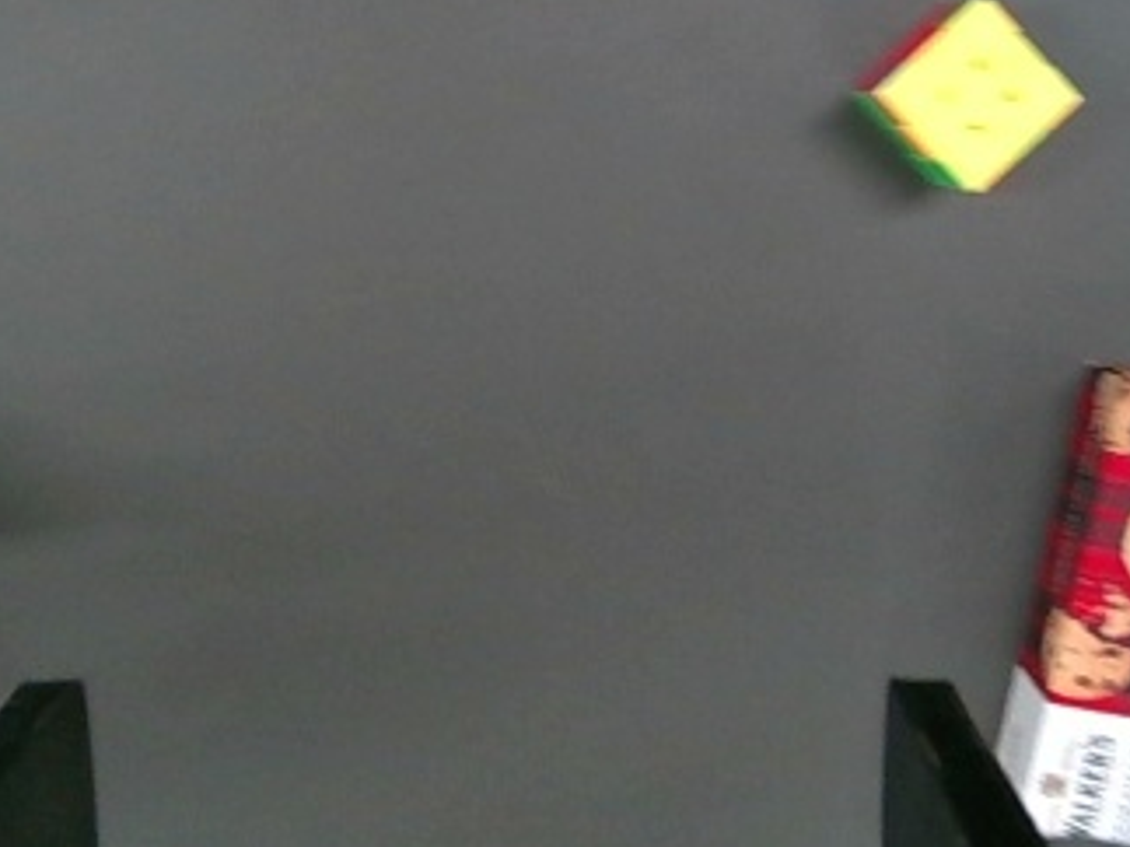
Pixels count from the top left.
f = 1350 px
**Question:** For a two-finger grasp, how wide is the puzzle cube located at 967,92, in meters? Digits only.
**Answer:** 0.064

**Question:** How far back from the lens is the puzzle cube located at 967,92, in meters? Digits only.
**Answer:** 0.533

